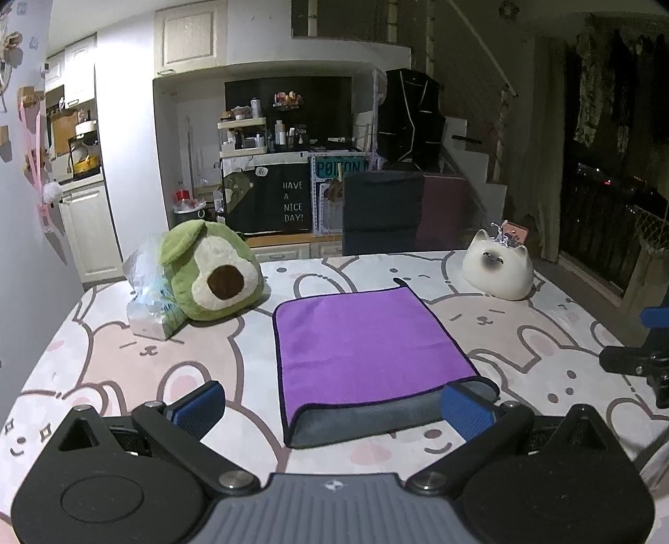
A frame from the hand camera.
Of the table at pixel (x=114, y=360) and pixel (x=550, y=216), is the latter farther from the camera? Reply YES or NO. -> YES
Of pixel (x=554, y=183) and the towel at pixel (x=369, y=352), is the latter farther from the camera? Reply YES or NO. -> NO
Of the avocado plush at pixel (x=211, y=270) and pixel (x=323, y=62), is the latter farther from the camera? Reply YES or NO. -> YES
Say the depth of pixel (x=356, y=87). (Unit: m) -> I'd estimate 2.267 m.
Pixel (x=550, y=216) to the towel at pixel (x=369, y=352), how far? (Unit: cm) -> 300.8 cm or so.
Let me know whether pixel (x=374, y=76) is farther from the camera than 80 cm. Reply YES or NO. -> YES
